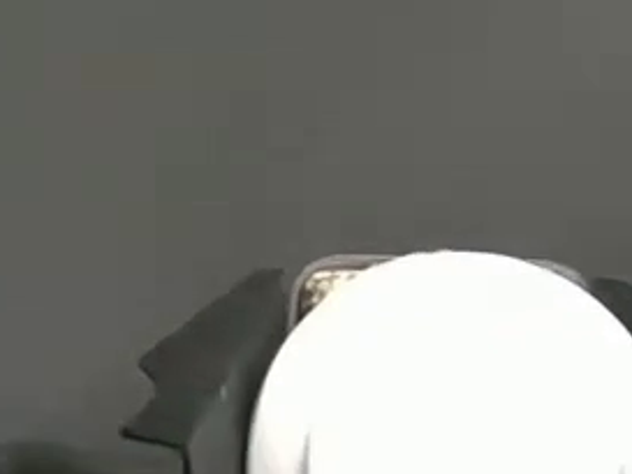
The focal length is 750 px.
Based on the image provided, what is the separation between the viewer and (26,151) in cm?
20.5

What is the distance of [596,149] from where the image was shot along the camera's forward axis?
17.8 cm

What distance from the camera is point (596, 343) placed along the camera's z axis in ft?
0.243

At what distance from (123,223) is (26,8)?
0.065 meters

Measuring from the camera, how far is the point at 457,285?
0.077 m

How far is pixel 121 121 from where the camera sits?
0.200m

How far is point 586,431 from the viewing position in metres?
0.071

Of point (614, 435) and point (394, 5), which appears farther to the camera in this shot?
point (394, 5)

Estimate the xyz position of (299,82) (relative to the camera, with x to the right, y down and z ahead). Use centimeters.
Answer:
(-0.4, -4.0, 19.1)

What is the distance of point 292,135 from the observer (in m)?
0.191

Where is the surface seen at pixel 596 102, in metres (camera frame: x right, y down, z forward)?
(0.069, -0.033, 0.178)

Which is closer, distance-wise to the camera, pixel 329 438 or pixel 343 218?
pixel 329 438

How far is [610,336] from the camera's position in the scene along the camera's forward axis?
0.246 feet

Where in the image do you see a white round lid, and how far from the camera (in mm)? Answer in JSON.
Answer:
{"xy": [461, 428], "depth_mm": 72}

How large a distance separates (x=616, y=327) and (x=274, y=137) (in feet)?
0.421

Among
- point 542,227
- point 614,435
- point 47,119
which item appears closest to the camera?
point 614,435

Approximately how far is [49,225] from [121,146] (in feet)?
0.092

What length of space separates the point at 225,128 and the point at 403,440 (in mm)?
135
